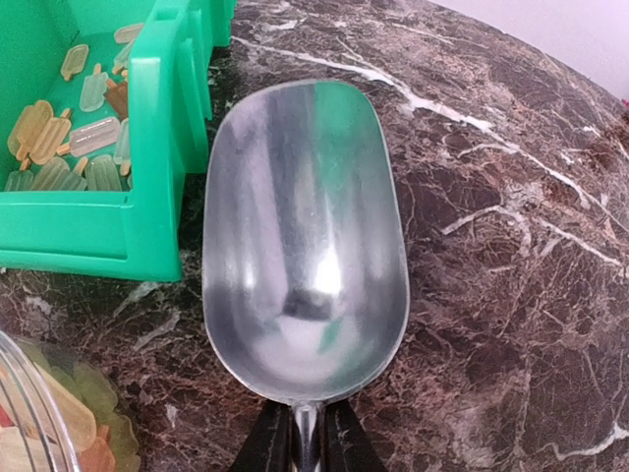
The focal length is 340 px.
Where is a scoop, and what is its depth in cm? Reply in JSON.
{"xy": [307, 275], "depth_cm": 11.2}
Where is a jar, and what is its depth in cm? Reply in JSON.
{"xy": [64, 423], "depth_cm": 5.9}
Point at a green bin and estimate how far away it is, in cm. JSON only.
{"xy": [119, 235], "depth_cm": 8.9}
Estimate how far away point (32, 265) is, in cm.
9.1
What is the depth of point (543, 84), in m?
0.210
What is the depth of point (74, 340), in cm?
10.9
